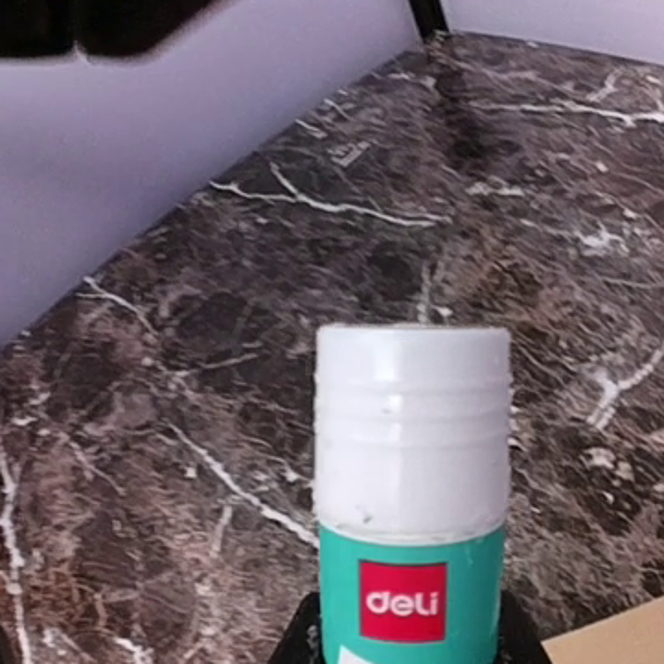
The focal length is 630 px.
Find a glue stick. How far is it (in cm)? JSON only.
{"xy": [412, 398], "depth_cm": 6.8}
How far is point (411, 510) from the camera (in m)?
0.07
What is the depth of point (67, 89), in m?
0.54
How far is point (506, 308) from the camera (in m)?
0.39
